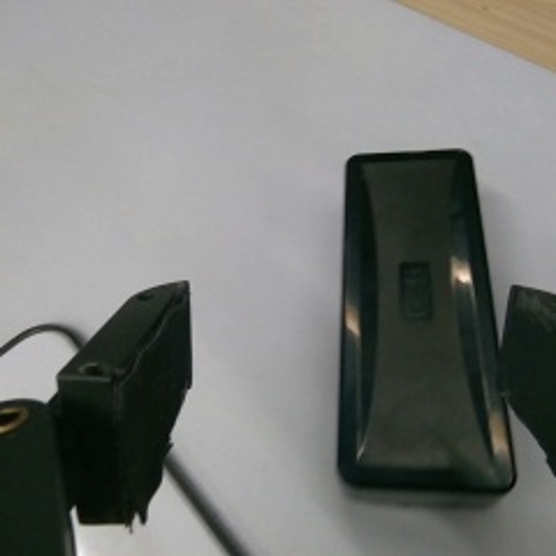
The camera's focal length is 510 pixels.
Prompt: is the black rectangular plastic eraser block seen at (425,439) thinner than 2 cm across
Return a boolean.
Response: False

